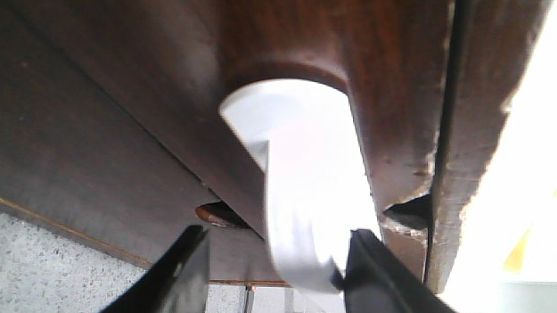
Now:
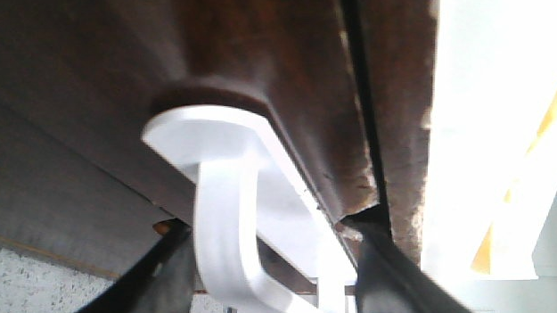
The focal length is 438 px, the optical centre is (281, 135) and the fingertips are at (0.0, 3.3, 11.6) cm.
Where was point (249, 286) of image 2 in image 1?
[317, 264]
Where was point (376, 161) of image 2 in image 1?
[442, 147]
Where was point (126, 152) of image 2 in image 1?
[192, 130]
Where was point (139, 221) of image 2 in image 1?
[183, 203]
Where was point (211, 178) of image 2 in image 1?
[276, 158]
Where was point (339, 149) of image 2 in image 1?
[408, 131]
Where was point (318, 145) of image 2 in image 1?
[387, 128]
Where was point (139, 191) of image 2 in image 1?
[193, 170]
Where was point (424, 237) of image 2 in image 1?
[463, 232]
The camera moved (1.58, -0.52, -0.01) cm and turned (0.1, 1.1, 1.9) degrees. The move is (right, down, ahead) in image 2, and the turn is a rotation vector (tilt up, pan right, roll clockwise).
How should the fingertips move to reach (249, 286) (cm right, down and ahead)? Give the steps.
Match in image 1: (317, 264)
Lens distortion: small
Corrected for the turn = (317, 264) rotated by (-0.1, -1.1, -1.9) degrees = (313, 264)
Shift in x = 313 - 249 = 64 px
Pixels from centre = 313 - 281 = 32 px
Depth = (focal length * move right - pixels from centre * move ahead) / shift = (438 * 1.58 - 32 * (-0.01)) / 64 = (692.04 - (-0.32)) / 64 = 692.36 / 64 = 10.8 cm
Right of the camera = (x - centre x) * depth / focal length = (249 - 281) * 10.8 / 438 = -0.8 cm
Down from the camera = (y - centre y) * depth / focal length = (286 - 135) * 10.8 / 438 = 3.7 cm
From the fingertips = (right, down, depth) - fingertips = (-0.8, 3.7, 10.8) - (0.0, 3.3, 11.6) = (-0.8, 0.4, -0.8) cm
If I closed now, would that point be between the fingertips? yes
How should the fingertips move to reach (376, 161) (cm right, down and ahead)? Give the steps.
Match in image 1: (442, 147)
Lens distortion: small
Corrected for the turn = (442, 147) rotated by (-0.1, -1.1, -1.9) degrees = (433, 143)
Shift in x = 433 - 376 = 57 px
Pixels from centre = 433 - 281 = 152 px
Depth = (focal length * move right - pixels from centre * move ahead) / shift = (438 * 1.58 - 152 * (-0.01)) / 57 = (692.04 - (-1.52)) / 57 = 693.56 / 57 = 12.2 cm
Right of the camera = (x - centre x) * depth / focal length = (376 - 281) * 12.2 / 438 = 2.6 cm
Down from the camera = (y - centre y) * depth / focal length = (161 - 135) * 12.2 / 438 = 0.7 cm
From the fingertips = (right, down, depth) - fingertips = (2.6, 0.7, 12.2) - (0.0, 3.3, 11.6) = (2.6, -2.6, 0.6) cm
If I closed now, would that point be between the fingertips? no
